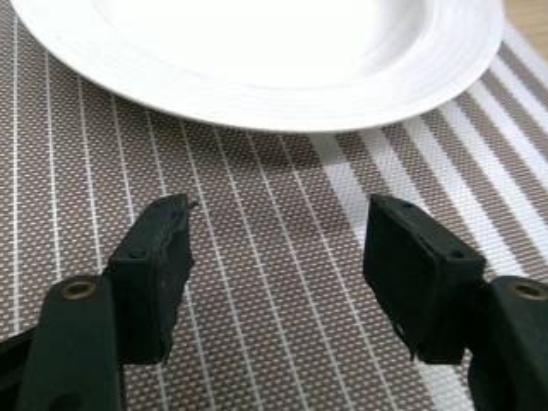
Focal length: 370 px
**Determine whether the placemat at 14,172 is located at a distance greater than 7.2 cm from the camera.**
Yes

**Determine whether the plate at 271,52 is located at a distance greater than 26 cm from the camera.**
No

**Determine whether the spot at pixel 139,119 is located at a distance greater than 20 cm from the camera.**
No

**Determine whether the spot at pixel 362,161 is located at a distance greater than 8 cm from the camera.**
Yes

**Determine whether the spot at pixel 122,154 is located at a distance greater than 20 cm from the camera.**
No

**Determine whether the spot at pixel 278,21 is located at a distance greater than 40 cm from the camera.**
No

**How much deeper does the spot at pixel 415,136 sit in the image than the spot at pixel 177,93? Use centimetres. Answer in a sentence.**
The spot at pixel 415,136 is 5.4 cm farther back.

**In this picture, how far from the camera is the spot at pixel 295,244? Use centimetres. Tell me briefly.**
Depth: 13.2 cm.

